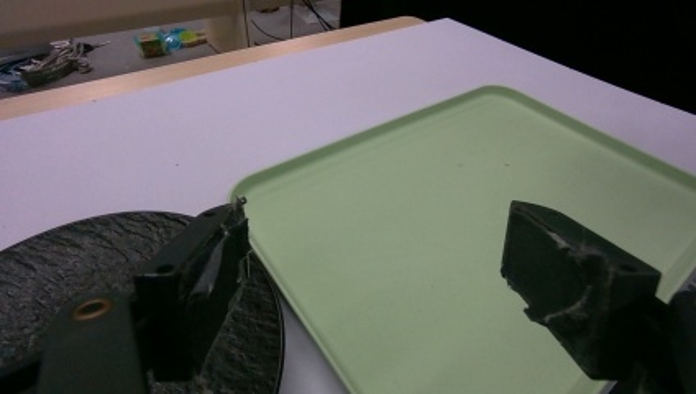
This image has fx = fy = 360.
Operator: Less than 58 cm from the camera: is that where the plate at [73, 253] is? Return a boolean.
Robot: True
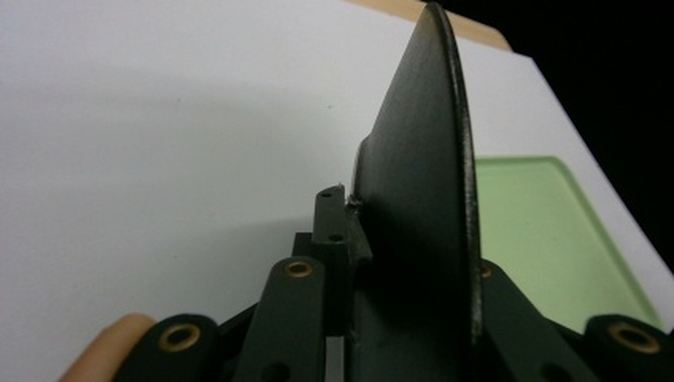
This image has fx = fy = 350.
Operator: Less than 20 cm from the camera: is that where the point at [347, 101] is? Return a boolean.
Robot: False
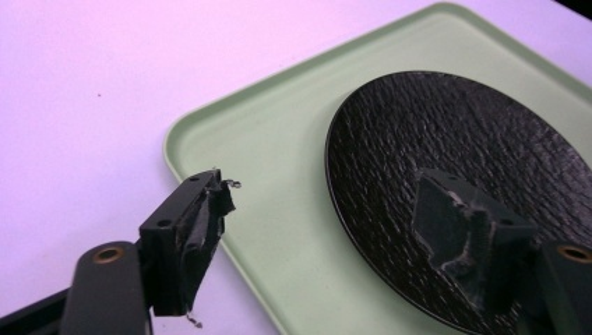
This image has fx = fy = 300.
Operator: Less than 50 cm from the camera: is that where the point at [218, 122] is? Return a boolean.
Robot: True
